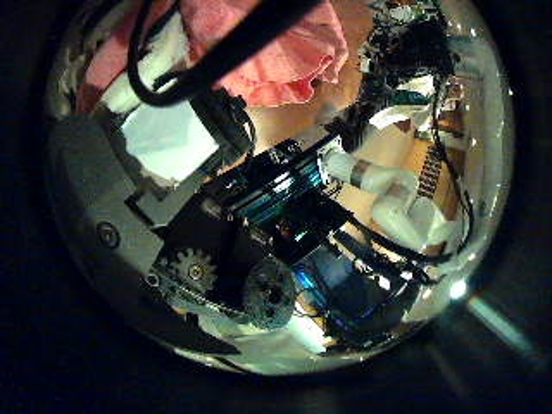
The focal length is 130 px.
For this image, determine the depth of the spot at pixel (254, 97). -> The depth is 25.4 centimeters.
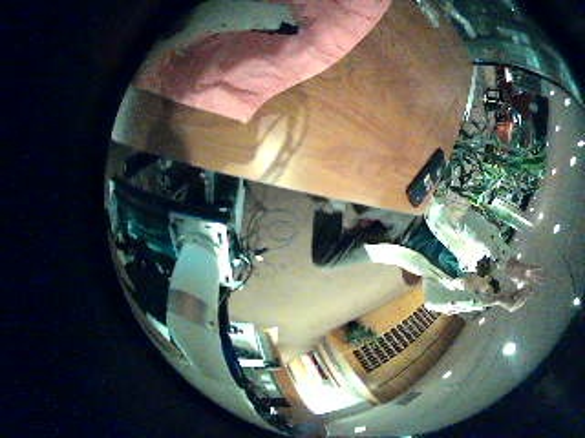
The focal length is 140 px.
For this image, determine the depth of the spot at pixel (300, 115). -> The depth is 14.6 centimeters.
